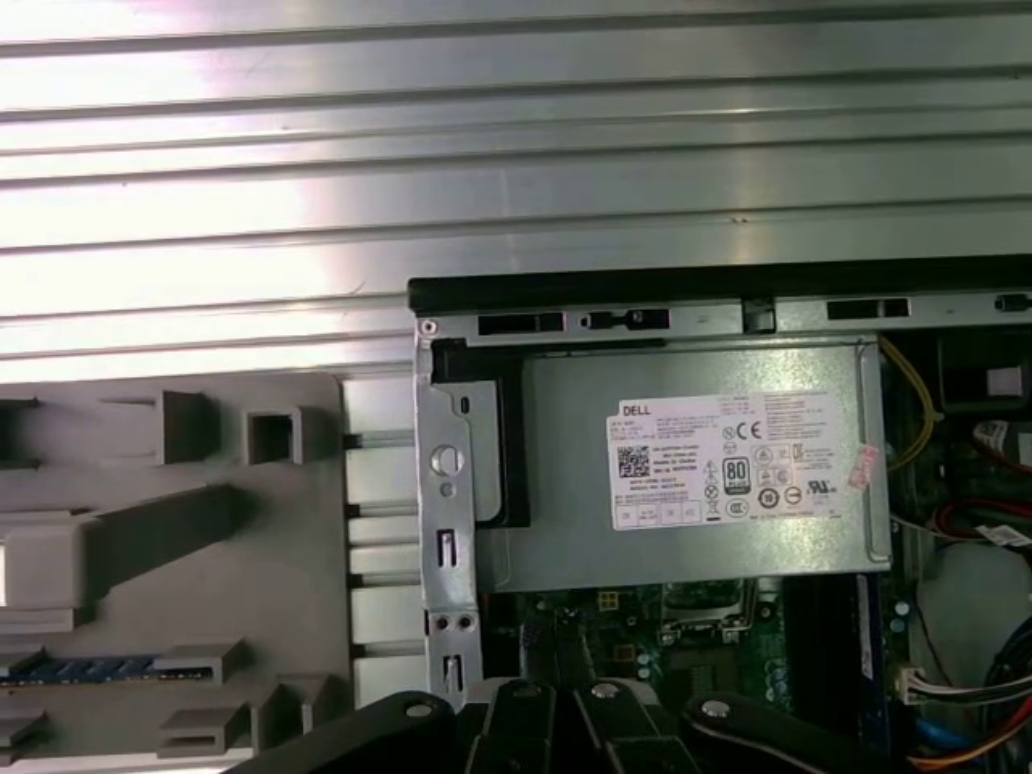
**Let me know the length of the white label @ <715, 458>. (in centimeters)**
7.7 centimeters

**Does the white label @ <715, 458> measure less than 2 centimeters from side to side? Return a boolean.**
false

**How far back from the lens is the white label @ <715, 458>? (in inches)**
8.3 inches

